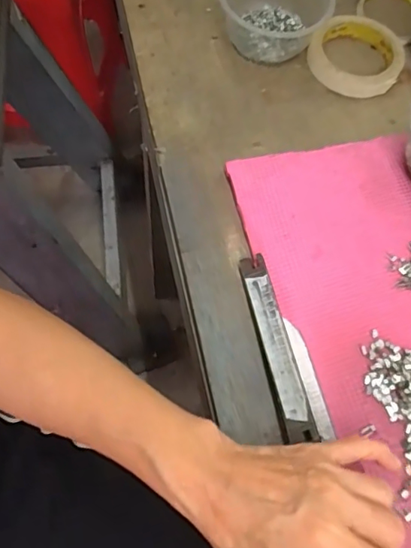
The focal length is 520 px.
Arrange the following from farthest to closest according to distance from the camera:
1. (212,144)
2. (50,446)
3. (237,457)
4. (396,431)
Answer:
1. (50,446)
2. (212,144)
3. (396,431)
4. (237,457)

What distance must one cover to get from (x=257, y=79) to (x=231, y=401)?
312mm

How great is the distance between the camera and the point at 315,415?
1.292 ft

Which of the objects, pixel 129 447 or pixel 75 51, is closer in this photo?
pixel 129 447

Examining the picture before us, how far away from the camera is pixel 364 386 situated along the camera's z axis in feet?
1.32

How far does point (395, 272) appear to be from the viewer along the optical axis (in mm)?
435

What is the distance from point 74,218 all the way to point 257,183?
802mm

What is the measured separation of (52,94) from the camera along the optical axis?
835 millimetres

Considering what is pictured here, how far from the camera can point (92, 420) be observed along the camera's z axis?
345 mm

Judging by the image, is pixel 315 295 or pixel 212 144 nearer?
pixel 315 295

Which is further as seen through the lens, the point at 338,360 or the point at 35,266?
the point at 35,266

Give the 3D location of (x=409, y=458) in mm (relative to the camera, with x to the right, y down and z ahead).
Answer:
(143, 126, 386)

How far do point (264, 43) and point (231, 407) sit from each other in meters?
0.35

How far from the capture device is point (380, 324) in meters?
0.42

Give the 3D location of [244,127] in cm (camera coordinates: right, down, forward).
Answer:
(3.8, -14.3, 48.9)

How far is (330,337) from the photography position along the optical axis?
415 millimetres

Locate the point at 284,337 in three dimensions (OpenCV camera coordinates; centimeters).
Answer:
(5.9, 4.6, 40.2)

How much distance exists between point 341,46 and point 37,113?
1.847 feet

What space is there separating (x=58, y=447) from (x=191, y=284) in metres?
0.23

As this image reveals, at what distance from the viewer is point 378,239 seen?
44.3 centimetres

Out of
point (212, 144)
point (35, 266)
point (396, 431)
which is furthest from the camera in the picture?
point (35, 266)

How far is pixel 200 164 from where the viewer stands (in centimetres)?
47.4

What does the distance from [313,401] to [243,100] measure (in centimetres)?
28.8
